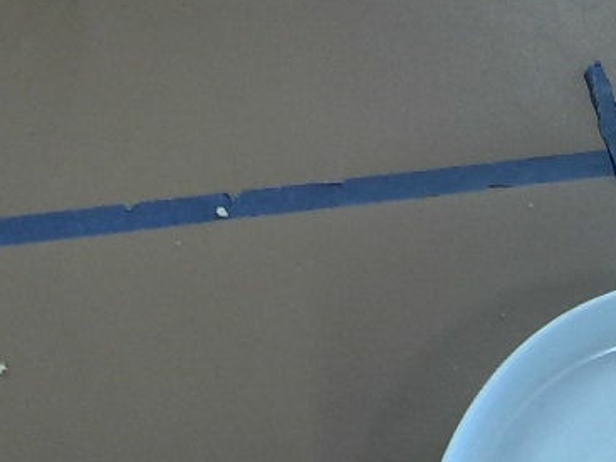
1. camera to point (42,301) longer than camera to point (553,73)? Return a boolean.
false
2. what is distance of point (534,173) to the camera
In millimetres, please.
264 mm
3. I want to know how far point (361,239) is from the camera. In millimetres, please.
251 mm
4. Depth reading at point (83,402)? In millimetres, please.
227 mm
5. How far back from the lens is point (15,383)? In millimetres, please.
228 mm
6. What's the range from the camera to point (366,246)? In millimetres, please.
250 mm
